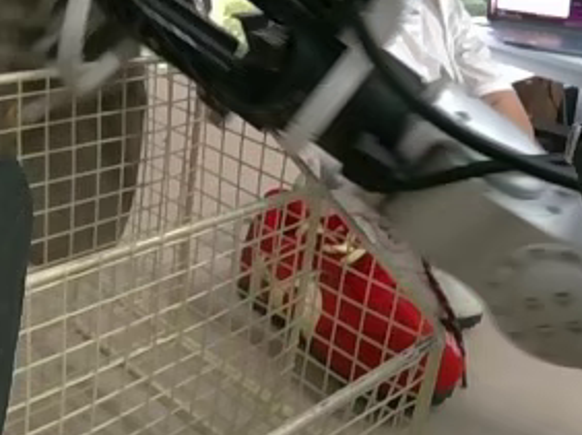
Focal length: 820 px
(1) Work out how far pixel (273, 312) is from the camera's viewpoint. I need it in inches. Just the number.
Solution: 19
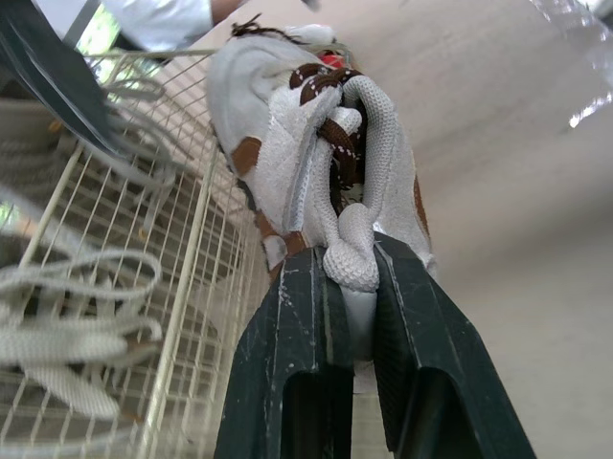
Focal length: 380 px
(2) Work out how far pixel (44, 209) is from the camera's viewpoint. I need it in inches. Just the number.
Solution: 7
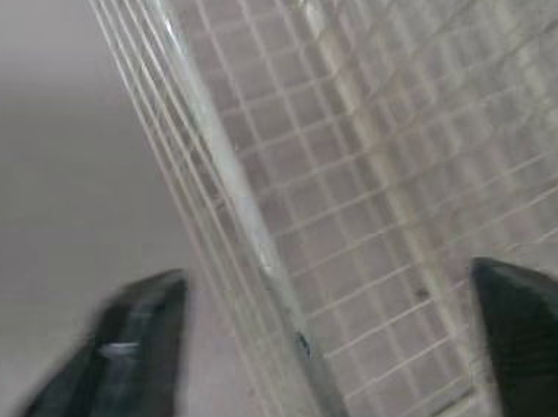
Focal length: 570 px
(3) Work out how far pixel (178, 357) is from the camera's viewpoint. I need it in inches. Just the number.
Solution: 4
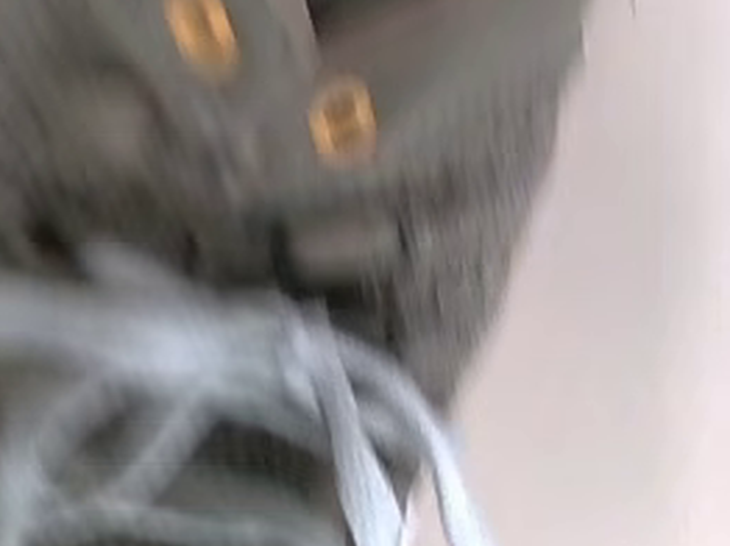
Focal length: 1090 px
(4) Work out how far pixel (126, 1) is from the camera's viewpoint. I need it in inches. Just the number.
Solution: 4
